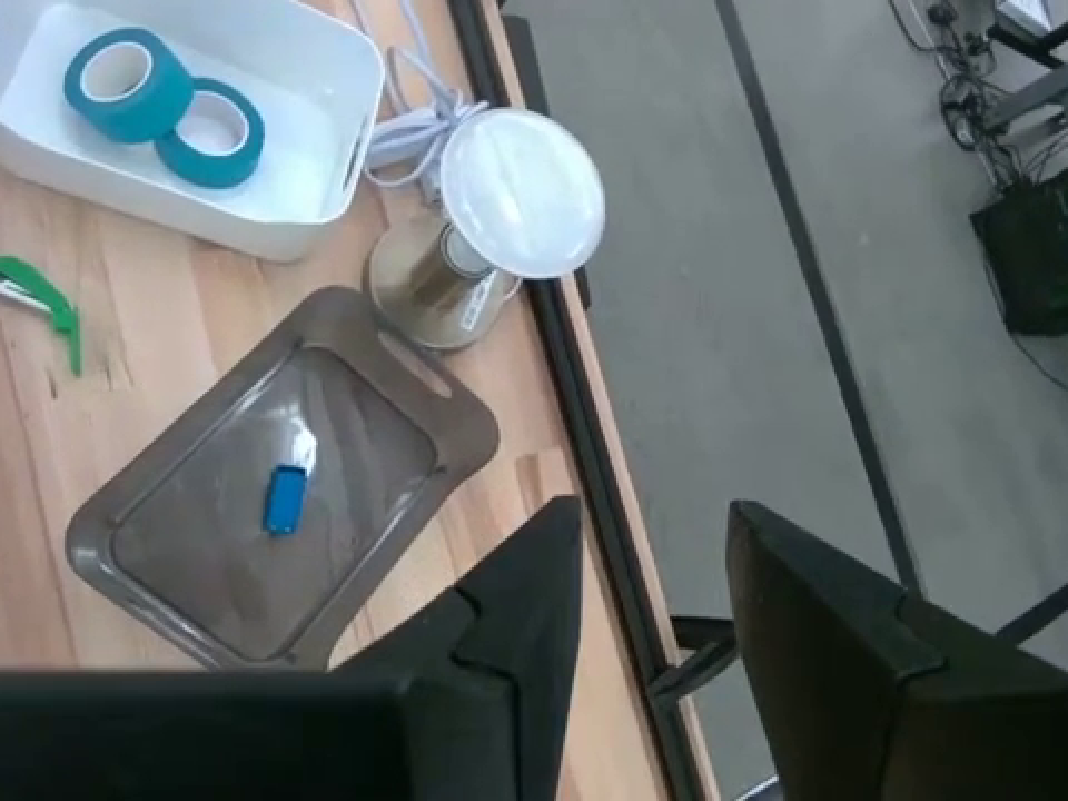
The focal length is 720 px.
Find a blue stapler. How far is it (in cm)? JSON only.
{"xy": [288, 499], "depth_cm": 42.2}
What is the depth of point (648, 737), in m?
0.53
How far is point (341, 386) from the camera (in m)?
0.47
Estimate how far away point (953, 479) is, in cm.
226.2
